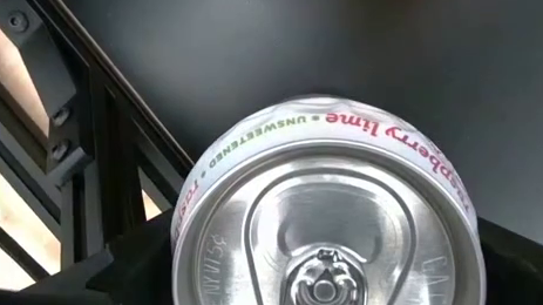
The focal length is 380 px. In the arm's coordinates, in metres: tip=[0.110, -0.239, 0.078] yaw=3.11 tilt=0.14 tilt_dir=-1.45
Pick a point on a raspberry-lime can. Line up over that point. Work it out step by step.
Raspberry-lime can: at (326, 245)
Where the gripper would land: (312, 215)
Offset right in the picture: about 0.001 m
Offset up in the picture: about 0.008 m (as if seen from straight overhead; perspective puts the point's pixel below the landing spot)
Picture right, in the arm's axes = (cos(yaw), sin(yaw)) = (cos(3.11), sin(3.11)) = (-1.000, 0.032)
Picture up, in the arm's axes = (-sin(yaw), cos(yaw)) = (-0.032, -1.000)
Move = offset right * picture right + offset up * picture up = 0.001 * (-1.000, 0.032) + 0.008 * (-0.032, -1.000) = (-0.001, -0.008) m
Target = tip + move = (0.110, -0.239) + (-0.001, -0.008) = (0.109, -0.247) m
Length of the move = sqrt((-0.001)^2 + (-0.008)^2) = 0.008 m
Lined up before the move (within 0.02 m)? 0.008 < 0.02, so yes
